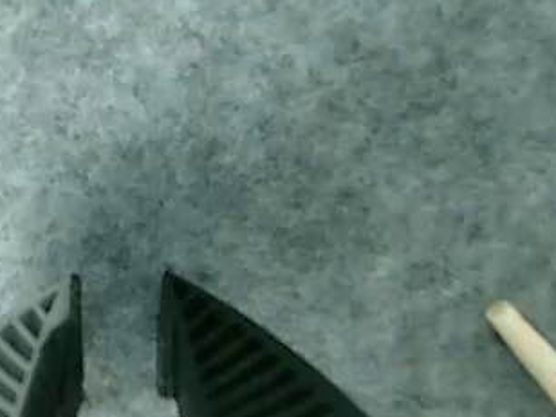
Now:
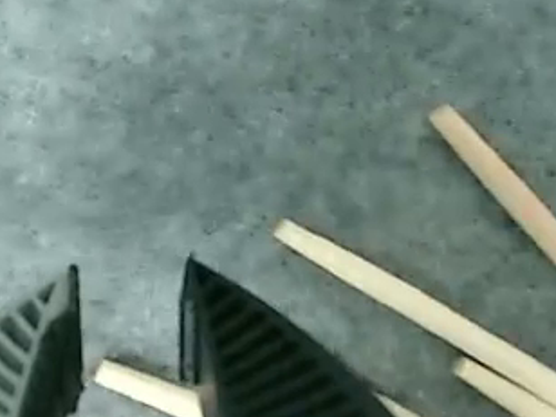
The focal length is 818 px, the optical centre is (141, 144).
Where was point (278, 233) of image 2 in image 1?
[489, 312]
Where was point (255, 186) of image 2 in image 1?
[482, 251]
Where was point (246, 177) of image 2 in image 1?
[477, 238]
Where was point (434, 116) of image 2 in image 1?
out of view
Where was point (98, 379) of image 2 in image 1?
hidden
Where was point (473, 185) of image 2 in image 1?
out of view
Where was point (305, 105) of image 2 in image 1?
out of view
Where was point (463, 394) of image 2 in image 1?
out of view
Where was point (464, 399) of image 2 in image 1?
out of view
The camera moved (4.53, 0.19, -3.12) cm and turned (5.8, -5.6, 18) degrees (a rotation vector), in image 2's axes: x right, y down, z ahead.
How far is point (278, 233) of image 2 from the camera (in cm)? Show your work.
Match in image 1: (489, 312)
Lens distortion: small
Without the rotation = (489, 312) rotated by (-5.8, 5.6, -18) degrees = (647, 271)
Parallax in x = 647 - 278 = 369 px
Pixels from centre = 647 - 141 = 506 px
Depth = (focal length · move right - pixels from centre · move ahead) / parallax = (818 · 4.53 - 506 · (-3.12)) / 369 = (3705.54 - (-1578.72)) / 369 = 5284.26 / 369 = 14.3 cm
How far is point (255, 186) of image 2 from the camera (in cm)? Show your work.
Match in image 1: (482, 251)
Lens distortion: small
Without the rotation = (482, 251) rotated by (-5.8, 5.6, -18) degrees = (615, 211)
Parallax in x = 615 - 255 = 360 px
Pixels from centre = 615 - 141 = 474 px
Depth = (focal length · move right - pixels from centre · move ahead) / parallax = (818 · 4.53 - 474 · (-3.12)) / 360 = (3705.54 - (-1478.88)) / 360 = 5184.42 / 360 = 14.4 cm
